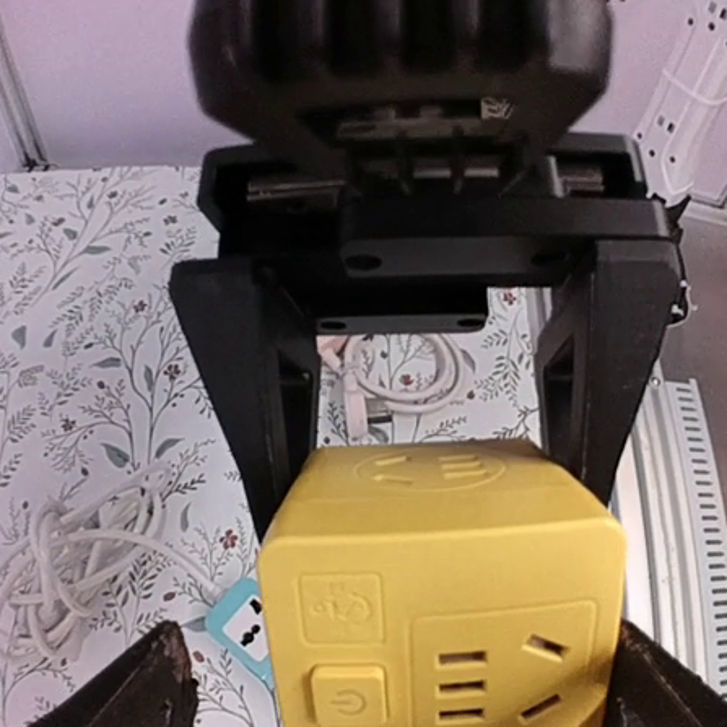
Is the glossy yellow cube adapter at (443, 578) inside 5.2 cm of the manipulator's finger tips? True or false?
true

